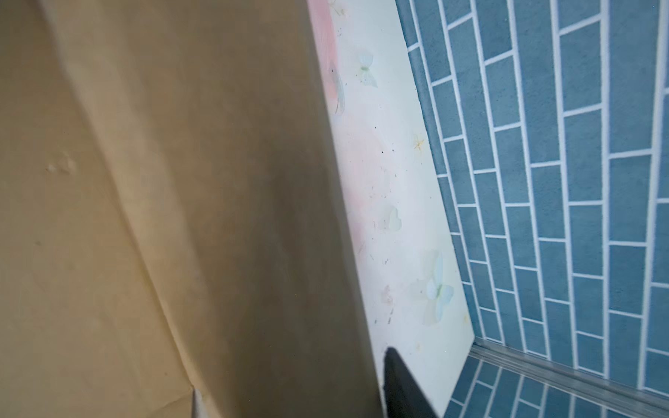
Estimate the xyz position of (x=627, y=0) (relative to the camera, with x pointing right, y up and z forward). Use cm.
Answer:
(30.9, 20.6, 26.9)

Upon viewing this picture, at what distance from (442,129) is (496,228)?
200 mm

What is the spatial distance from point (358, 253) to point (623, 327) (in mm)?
470

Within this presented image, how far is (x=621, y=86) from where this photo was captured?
29.5cm

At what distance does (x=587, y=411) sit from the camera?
1.479ft

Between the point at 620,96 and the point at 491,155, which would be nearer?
the point at 620,96

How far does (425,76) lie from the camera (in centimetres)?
43.7

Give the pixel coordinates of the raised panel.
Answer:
(205, 216)

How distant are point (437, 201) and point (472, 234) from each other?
11.5 cm

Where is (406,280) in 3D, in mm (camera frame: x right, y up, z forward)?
(115, -106, 393)

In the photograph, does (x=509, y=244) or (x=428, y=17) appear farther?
(x=509, y=244)

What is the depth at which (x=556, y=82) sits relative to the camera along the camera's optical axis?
331mm

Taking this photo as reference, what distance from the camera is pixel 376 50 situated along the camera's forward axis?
0.35 metres

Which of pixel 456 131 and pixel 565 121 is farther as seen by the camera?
pixel 456 131

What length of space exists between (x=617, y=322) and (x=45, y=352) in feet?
2.21

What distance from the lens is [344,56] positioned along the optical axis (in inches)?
12.24

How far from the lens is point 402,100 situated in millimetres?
392

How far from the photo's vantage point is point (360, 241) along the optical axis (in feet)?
1.06
